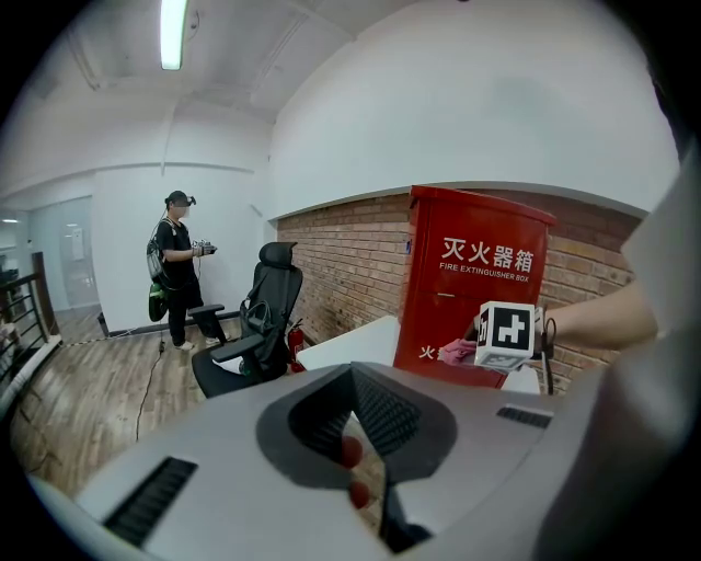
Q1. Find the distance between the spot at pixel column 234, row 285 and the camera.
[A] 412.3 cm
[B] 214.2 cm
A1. [B] 214.2 cm

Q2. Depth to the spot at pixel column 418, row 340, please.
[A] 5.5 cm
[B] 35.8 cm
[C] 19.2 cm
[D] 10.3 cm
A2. [B] 35.8 cm

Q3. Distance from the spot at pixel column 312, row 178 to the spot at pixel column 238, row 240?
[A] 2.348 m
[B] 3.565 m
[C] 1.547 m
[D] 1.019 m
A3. [C] 1.547 m

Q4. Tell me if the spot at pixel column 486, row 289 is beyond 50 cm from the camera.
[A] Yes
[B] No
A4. [B] No

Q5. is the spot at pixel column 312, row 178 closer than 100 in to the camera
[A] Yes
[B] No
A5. [A] Yes

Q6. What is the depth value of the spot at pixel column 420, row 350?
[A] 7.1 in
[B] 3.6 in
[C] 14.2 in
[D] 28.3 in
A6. [C] 14.2 in

